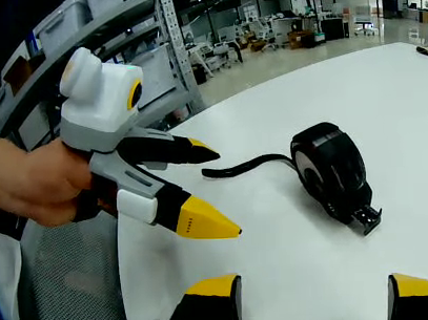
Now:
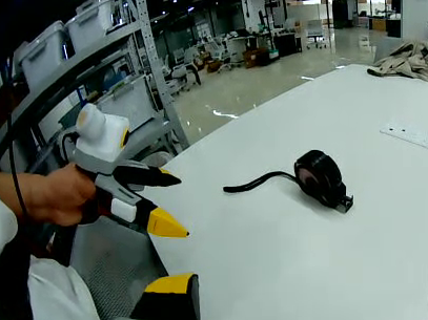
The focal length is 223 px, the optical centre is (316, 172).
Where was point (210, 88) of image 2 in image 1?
[252, 66]
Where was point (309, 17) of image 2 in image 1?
[358, 4]
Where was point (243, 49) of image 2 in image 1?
[288, 30]
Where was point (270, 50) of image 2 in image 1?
[316, 33]
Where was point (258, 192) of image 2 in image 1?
[244, 181]
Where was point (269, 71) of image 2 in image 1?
[314, 53]
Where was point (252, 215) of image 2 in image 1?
[225, 214]
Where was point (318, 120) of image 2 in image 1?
[350, 93]
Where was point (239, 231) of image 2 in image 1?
hidden
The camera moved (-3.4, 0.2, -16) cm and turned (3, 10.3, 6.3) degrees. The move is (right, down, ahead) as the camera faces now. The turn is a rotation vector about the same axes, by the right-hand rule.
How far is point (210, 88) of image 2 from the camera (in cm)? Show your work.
In image 1: (252, 66)
Lens distortion: too large to triangulate
Estimated depth: about 362.4 cm
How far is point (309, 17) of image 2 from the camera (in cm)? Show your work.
In image 1: (358, 4)
Lens distortion: too large to triangulate
Estimated depth: about 522.2 cm
